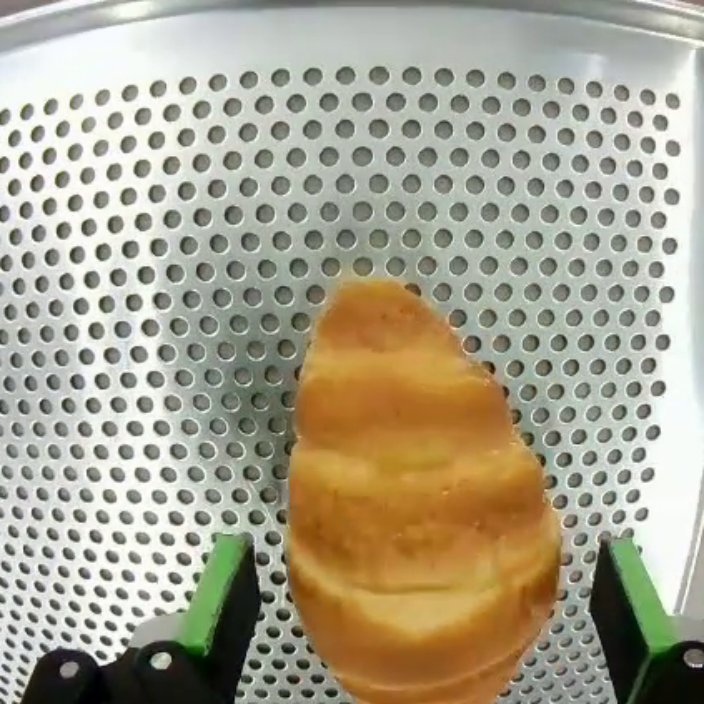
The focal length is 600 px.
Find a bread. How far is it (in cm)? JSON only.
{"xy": [425, 535], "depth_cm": 12.1}
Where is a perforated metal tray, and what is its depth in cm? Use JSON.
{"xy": [143, 177], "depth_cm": 13.7}
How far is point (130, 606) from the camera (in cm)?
16.8
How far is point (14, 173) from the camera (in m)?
0.13
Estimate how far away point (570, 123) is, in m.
0.14
